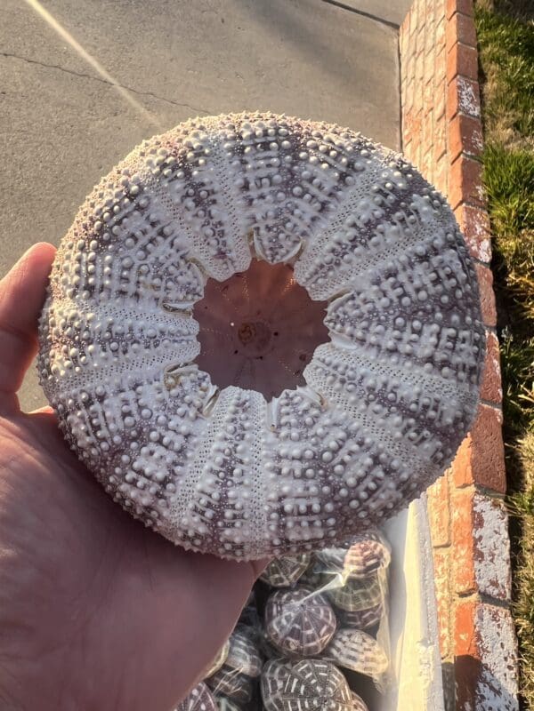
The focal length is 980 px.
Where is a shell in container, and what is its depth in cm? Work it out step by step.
Location: (299, 621)
Edge pixels: (267, 602), (329, 640)
Size in the image = √((329 - 267)² + (640 - 602)²) = 73 px
Physical size ≈ 4.5 cm
Depth = focal length × physical size / size in the image = 980 × 4.5 / 73 = 60.4 cm
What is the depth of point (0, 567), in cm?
42.6
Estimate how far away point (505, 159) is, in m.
0.751
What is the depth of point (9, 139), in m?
0.766
